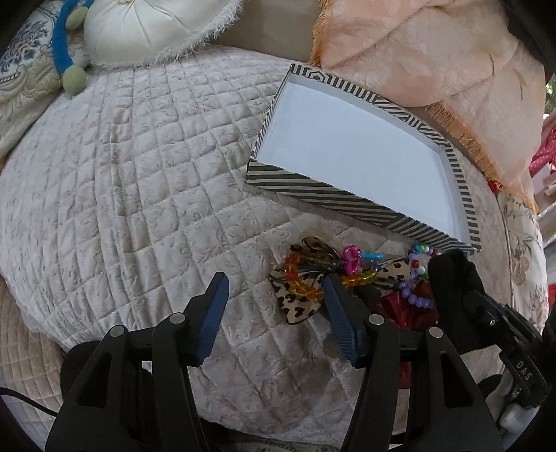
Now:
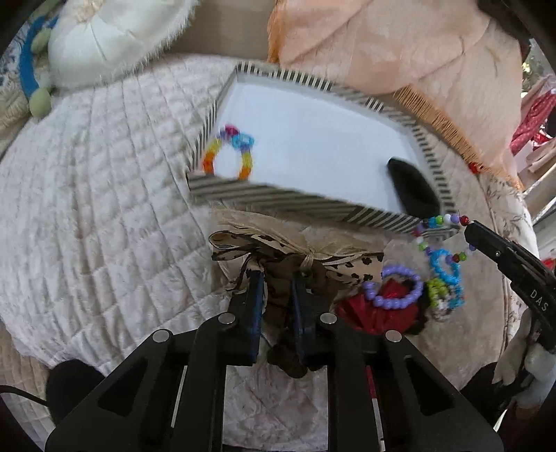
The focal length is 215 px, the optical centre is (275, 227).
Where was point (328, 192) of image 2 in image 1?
[371, 195]
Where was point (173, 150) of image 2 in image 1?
[226, 140]
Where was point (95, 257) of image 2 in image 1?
[141, 236]
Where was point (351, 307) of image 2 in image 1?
[389, 303]
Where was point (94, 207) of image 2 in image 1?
[141, 186]
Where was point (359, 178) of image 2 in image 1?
[396, 186]
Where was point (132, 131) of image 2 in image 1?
[180, 116]
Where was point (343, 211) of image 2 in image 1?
[384, 217]
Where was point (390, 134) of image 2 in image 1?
[422, 147]
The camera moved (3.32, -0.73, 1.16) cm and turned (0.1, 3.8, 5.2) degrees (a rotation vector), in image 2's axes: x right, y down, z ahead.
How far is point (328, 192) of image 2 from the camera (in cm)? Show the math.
In image 1: (371, 195)
Lens distortion: too large to triangulate
Estimated depth ≈ 21.7 cm
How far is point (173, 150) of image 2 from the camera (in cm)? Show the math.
In image 1: (226, 140)
Lens distortion: too large to triangulate
Estimated depth ≈ 20.3 cm
